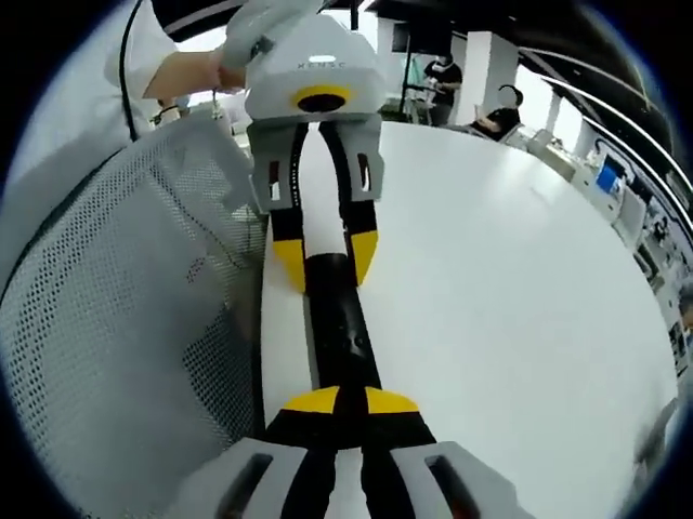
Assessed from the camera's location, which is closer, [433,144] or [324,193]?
[324,193]

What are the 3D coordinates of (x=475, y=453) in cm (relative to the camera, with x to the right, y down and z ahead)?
(9.0, 12.2, 10.5)

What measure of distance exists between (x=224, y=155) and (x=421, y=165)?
1.106 ft

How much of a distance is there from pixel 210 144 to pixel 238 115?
4.084 metres

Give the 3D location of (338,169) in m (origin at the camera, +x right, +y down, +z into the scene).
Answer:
(-0.006, -0.081, 0.156)

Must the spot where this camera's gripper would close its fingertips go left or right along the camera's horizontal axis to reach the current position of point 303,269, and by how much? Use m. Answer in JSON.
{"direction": "left", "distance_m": 0.045}

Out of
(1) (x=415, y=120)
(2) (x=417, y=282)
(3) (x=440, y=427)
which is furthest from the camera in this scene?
(1) (x=415, y=120)

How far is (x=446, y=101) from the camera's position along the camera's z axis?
1743mm

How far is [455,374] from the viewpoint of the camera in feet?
0.478

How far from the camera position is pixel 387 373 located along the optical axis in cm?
14.8

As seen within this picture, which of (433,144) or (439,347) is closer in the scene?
(439,347)

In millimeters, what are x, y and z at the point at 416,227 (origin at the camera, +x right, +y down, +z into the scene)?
(80, -59, 252)

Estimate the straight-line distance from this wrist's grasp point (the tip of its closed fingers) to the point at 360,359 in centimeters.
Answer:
1.4

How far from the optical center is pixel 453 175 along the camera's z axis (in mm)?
365

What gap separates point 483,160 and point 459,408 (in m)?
0.597

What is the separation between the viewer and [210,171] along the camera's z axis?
22.1 cm

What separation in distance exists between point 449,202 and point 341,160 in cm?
21.3

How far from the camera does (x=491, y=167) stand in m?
0.441

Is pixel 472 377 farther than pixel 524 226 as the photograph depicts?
No

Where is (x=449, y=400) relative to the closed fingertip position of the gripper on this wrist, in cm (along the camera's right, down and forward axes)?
(6.1, 3.1, 0.6)

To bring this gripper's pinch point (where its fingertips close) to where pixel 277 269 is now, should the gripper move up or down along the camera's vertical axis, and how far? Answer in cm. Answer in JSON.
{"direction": "up", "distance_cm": 6.3}

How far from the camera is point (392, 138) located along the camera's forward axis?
49.6 cm

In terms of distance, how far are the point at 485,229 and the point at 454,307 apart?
0.490ft

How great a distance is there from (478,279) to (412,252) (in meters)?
0.075

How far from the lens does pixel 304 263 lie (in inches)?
7.07

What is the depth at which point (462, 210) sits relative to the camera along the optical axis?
28.6 cm

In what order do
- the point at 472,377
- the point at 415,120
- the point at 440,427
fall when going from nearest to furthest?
the point at 440,427 < the point at 472,377 < the point at 415,120
